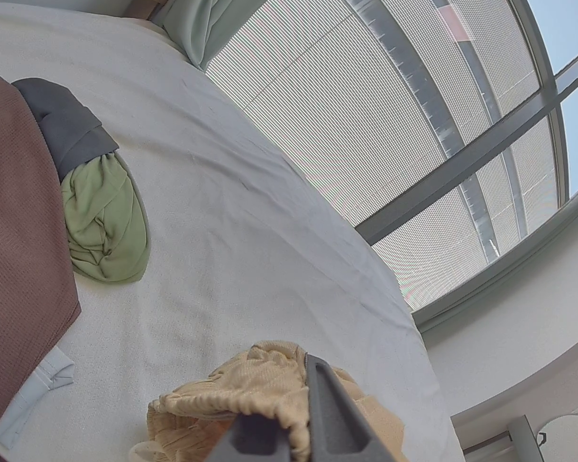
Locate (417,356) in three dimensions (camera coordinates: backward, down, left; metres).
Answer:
(-0.884, 0.527, -0.537)

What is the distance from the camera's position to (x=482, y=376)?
131.4 centimetres

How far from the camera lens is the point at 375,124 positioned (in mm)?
1184

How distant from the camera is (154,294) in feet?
0.783

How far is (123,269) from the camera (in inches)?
8.19

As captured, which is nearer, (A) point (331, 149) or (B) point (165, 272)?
(B) point (165, 272)

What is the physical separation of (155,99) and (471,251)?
2.060 metres

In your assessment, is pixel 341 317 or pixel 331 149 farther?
pixel 331 149

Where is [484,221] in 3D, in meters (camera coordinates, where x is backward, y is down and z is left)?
(-1.441, -0.065, -1.380)

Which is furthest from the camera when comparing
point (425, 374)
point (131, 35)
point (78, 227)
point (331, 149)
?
point (331, 149)

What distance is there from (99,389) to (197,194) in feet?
1.043

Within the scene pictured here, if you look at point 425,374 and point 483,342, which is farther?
point 483,342

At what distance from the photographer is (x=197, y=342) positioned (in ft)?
0.799

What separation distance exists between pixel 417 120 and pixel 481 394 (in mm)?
1898

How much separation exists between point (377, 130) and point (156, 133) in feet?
3.705

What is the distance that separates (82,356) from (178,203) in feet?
0.806

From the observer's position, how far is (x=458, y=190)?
1.310 m

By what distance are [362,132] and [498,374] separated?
1900 millimetres

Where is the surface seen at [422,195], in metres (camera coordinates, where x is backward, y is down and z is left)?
(-1.337, -0.212, -0.789)

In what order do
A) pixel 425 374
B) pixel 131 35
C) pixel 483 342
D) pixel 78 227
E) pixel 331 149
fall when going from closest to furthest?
pixel 78 227
pixel 131 35
pixel 425 374
pixel 331 149
pixel 483 342

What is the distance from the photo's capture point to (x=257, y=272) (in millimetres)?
408

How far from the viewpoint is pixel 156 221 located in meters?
0.296

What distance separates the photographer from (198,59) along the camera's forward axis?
2.776ft
